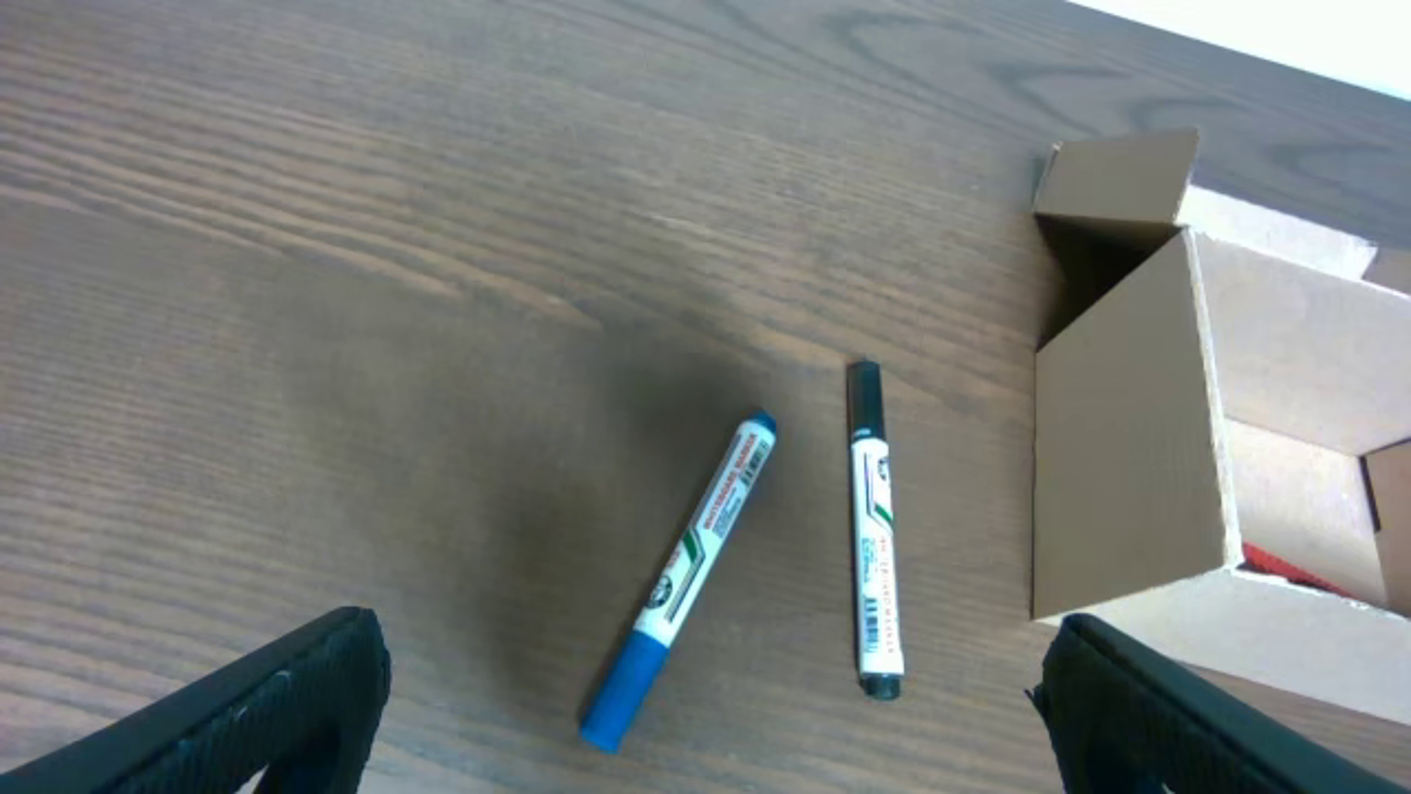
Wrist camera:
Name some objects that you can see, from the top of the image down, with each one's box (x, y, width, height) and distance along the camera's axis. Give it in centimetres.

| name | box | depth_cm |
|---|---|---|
| cardboard box | [1034, 130, 377, 593] | 23.2 |
| black marker | [847, 362, 57, 337] | 26.2 |
| blue marker | [582, 412, 194, 340] | 24.9 |
| red object | [1243, 543, 111, 55] | 32.4 |

